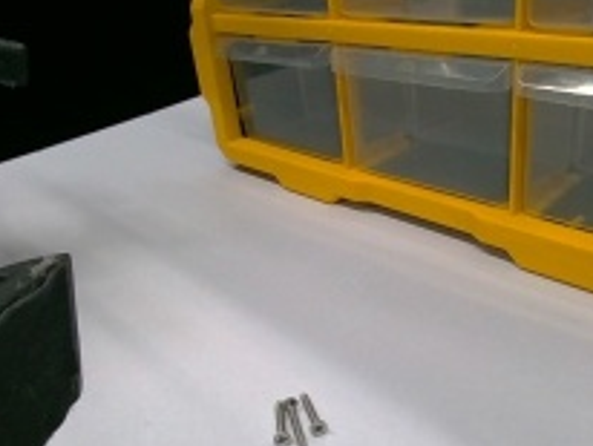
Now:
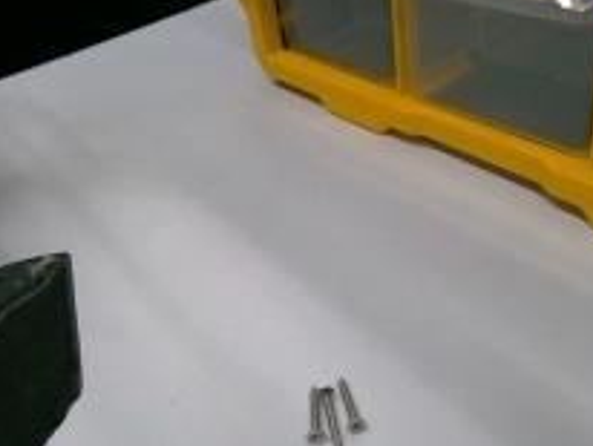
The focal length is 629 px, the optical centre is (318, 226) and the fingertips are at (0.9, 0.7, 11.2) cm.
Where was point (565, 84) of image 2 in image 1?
[487, 154]
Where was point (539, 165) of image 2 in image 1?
[469, 216]
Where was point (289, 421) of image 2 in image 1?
[257, 430]
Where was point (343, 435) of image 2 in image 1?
[307, 438]
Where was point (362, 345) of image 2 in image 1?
[322, 367]
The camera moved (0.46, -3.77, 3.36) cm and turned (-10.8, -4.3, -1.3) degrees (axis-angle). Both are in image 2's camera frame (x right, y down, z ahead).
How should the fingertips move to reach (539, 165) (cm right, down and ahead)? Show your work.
Match in image 1: (469, 216)
Lens distortion: small
Corrected for the turn = (469, 216) rotated by (10.8, 4.3, 1.3) degrees = (525, 98)
Shift in y = 98 - 165 = -67 px
Pixels from centre = 98 - 226 = -128 px
Depth = (focal length * move down - pixels from centre * move ahead) / shift = (629 * (-3.77) - (-128) * 3.36) / (-67) = (-2371.33 - (-430.08)) / (-67) = -1941.25 / (-67) = 29.0 cm
Right of the camera = (x - centre x) * depth / focal length = (539 - 318) * 29.0 / 629 = 10.2 cm
Down from the camera = (y - centre y) * depth / focal length = (165 - 226) * 29.0 / 629 = -2.8 cm
Offset = (right, down, depth) - fingertips = (10.2, -2.8, 29.0) - (0.9, 0.7, 11.2) = (9.3, -3.5, 17.8) cm
Between the fingers? no
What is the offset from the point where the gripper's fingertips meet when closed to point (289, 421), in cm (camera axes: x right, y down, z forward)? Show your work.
Match in image 1: (257, 430)
Lens distortion: small
Corrected for the turn = (257, 430) rotated by (10.8, 4.3, 1.3) degrees = (303, 304)
Shift in y = 304 - 421 = -117 px
Pixels from centre = 304 - 226 = 78 px
Depth = (focal length * move down - pixels from centre * move ahead) / shift = (629 * (-3.77) - 78 * 3.36) / (-117) = (-2371.33 - 262.08) / (-117) = -2633.41 / (-117) = 22.5 cm
Right of the camera = (x - centre x) * depth / focal length = (289 - 318) * 22.5 / 629 = -1.0 cm
Down from the camera = (y - centre y) * depth / focal length = (421 - 226) * 22.5 / 629 = 7.0 cm
Offset = (right, down, depth) - fingertips = (-1.0, 7.0, 22.5) - (0.9, 0.7, 11.2) = (-1.9, 6.3, 11.3) cm
Between the fingers? no
